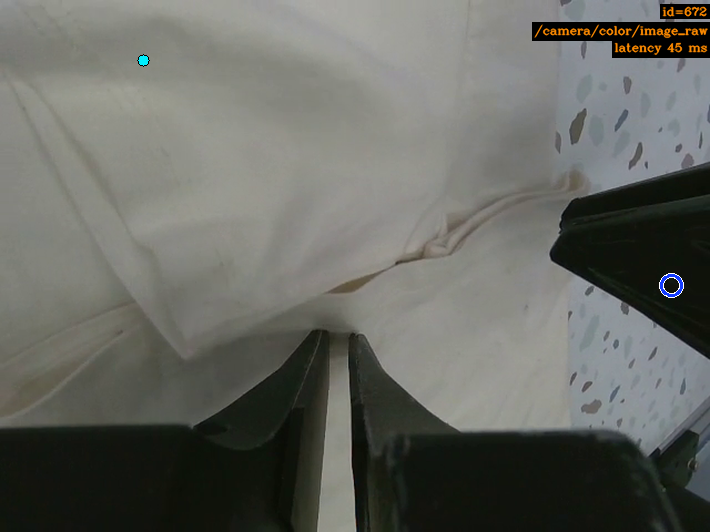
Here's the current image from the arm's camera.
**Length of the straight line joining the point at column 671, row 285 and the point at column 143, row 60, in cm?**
15.8 cm

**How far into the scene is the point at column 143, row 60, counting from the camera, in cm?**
11.0 cm

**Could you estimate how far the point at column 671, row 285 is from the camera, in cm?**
12.4 cm

